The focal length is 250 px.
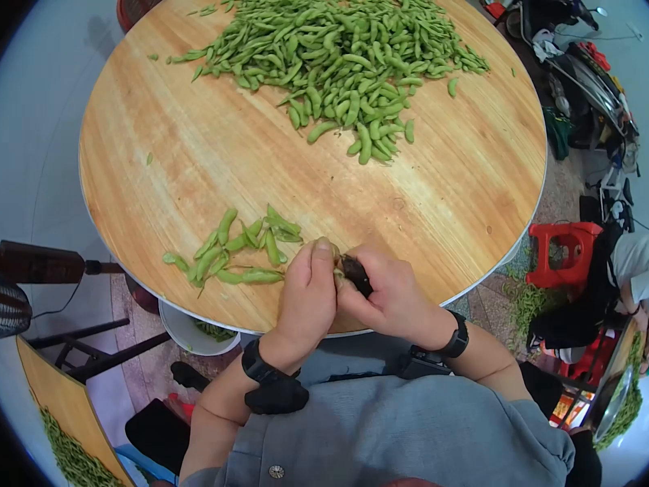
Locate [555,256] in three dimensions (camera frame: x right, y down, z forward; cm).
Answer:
(153.7, 11.0, 112.1)

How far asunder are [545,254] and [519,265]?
184mm

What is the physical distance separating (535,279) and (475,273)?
48.65 inches

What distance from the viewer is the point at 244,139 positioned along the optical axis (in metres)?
0.324

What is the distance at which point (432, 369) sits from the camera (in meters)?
0.259

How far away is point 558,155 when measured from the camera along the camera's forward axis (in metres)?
1.182

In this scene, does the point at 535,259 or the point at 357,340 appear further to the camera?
the point at 535,259

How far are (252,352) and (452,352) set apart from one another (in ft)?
0.748

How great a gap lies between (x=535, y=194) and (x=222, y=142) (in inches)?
22.31

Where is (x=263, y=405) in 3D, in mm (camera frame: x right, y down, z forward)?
(-65, 165, 210)

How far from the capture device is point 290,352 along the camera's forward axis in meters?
0.228

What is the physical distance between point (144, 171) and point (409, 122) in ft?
1.408

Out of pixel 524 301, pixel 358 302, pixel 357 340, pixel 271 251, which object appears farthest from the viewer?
pixel 524 301

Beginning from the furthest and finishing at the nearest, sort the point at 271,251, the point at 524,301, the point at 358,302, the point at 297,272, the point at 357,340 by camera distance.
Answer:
the point at 524,301, the point at 357,340, the point at 271,251, the point at 297,272, the point at 358,302

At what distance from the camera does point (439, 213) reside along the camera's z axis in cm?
33.3

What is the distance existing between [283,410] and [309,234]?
0.691 ft

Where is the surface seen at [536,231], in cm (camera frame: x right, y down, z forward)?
(126.8, -6.0, 108.9)

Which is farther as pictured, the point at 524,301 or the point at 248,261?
the point at 524,301

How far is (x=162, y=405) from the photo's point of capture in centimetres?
75.8

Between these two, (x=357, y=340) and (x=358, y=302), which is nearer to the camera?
(x=358, y=302)

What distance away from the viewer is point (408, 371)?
25.3cm

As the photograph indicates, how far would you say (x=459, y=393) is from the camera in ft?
0.625

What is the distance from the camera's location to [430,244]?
1.070 ft
